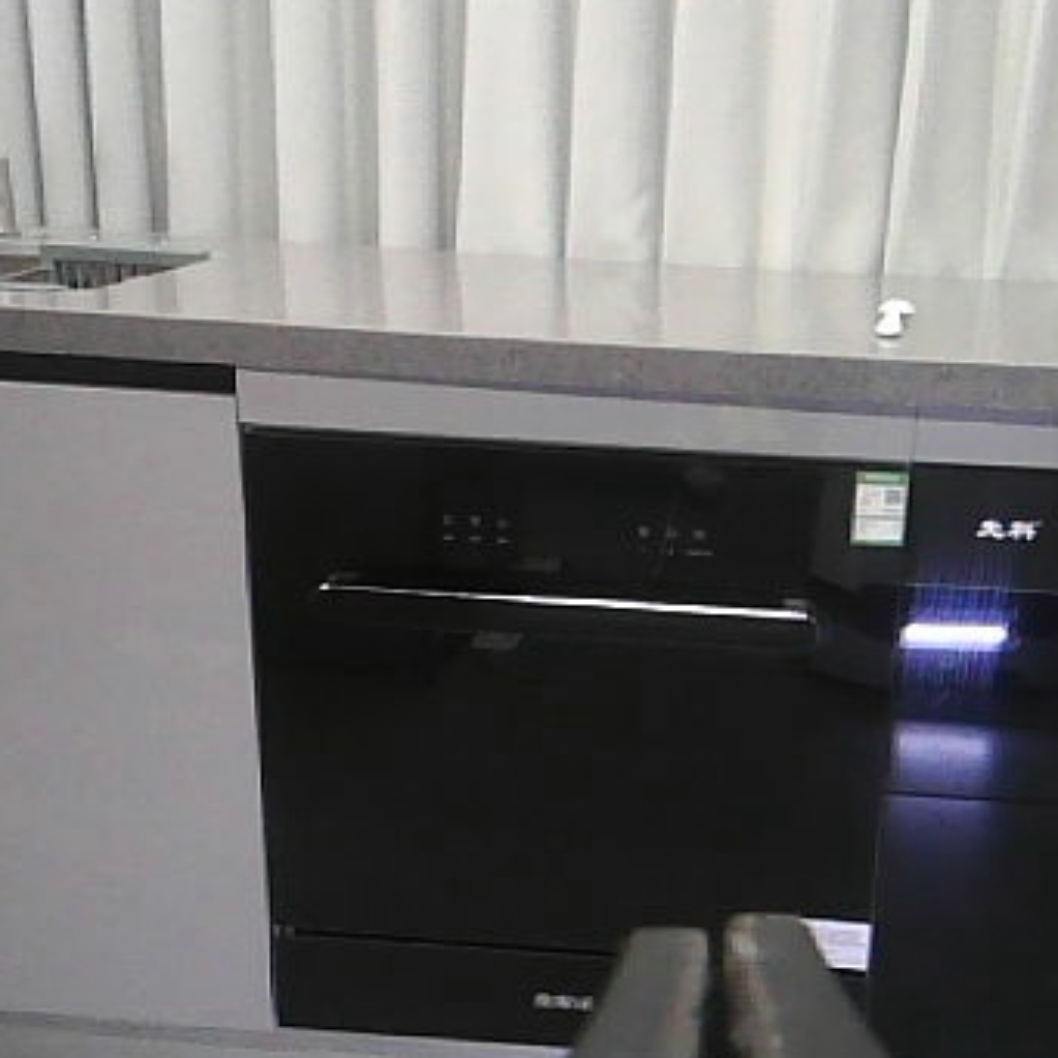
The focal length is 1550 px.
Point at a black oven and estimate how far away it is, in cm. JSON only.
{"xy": [572, 687], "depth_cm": 138.3}
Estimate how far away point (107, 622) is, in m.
1.404
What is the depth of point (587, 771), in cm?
141.8
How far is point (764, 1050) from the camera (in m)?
0.094
